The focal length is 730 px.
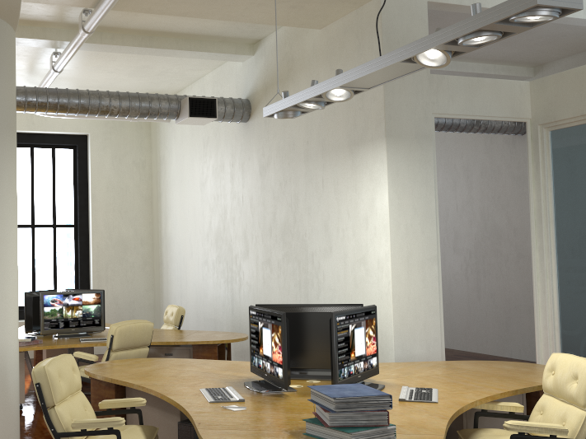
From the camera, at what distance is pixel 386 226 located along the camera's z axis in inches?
284

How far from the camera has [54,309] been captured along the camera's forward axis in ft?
27.6

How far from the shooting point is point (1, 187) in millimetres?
5701

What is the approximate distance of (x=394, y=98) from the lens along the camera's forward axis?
7.31 meters

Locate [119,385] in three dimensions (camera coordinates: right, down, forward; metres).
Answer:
(-1.41, 1.36, 5.82)

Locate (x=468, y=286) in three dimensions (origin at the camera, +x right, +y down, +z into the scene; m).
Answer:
(2.89, 1.13, 13.12)

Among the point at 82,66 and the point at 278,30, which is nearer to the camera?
the point at 278,30

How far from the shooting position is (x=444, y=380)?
560 cm

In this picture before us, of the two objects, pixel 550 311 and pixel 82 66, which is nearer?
pixel 550 311

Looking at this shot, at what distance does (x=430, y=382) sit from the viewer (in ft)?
18.0

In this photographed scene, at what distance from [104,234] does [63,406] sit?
8.54m

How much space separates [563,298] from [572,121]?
1741 mm

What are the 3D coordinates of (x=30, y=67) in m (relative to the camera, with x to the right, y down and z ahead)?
(-3.70, -2.18, 9.91)

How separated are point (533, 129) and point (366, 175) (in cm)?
187

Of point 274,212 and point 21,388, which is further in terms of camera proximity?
point 274,212

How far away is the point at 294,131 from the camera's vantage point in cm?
872

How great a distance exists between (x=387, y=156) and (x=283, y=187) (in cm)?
201

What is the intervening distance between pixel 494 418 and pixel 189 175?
23.2 feet

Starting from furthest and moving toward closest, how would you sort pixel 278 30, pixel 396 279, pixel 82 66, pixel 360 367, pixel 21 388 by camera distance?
pixel 82 66 → pixel 278 30 → pixel 21 388 → pixel 396 279 → pixel 360 367

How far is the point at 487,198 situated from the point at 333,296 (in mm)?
5578

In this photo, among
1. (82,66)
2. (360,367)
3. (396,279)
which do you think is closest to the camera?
(360,367)

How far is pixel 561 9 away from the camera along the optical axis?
411cm

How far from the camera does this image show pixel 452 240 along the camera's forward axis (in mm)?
13462
